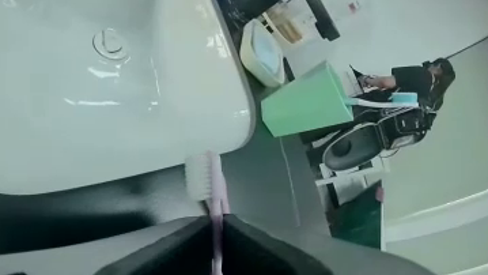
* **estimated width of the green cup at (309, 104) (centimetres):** 5.6
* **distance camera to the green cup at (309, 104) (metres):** 0.199
